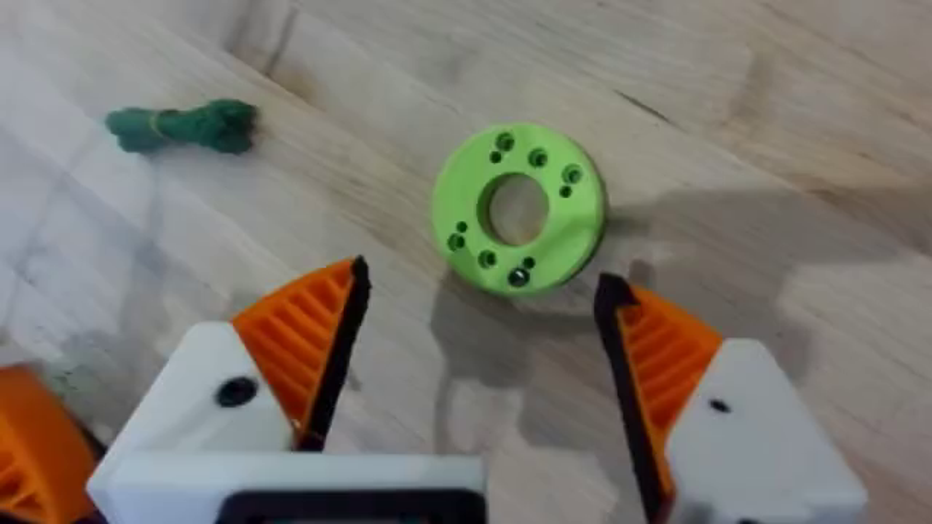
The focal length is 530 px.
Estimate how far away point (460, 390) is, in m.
0.301
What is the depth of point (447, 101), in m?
0.298
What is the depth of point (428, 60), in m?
0.301
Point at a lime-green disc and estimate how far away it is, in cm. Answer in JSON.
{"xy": [522, 147], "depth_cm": 26.7}
